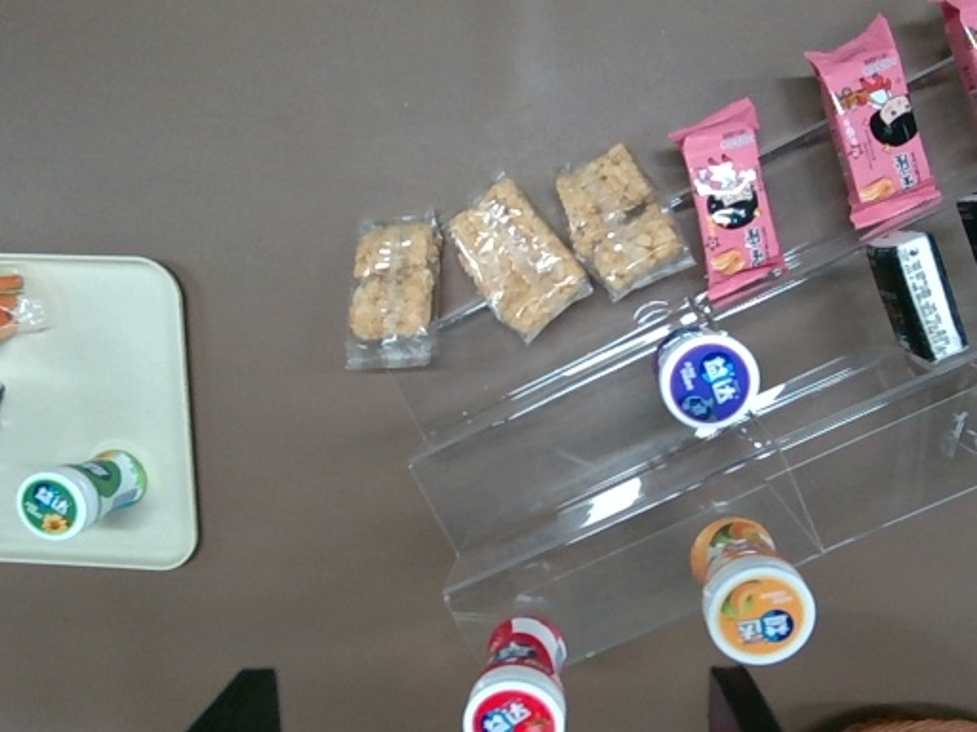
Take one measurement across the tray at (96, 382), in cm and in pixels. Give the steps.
True span ≈ 26.7 cm
Edges: (63, 256), (63, 563)
Span in the image = 563 - 256 = 307 px
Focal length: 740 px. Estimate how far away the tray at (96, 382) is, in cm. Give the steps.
Depth = focal length × true span / span in the image = 740 × 26.7 / 307 = 64.4 cm
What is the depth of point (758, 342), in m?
0.57
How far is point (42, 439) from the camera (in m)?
0.62
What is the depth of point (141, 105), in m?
0.57
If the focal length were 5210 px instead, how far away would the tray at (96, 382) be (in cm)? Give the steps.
Depth = focal length × true span / span in the image = 5210 × 26.7 / 307 = 453.1 cm
